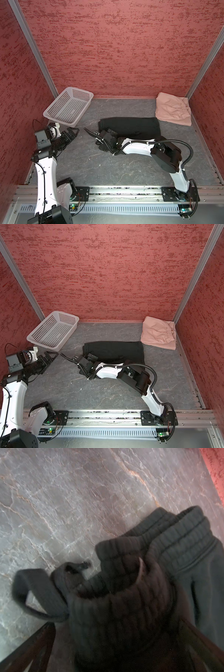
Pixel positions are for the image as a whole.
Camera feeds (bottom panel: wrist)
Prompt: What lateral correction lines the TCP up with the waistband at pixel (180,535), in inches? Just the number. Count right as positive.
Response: +2.8

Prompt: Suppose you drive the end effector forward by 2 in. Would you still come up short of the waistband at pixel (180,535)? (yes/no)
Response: Yes.

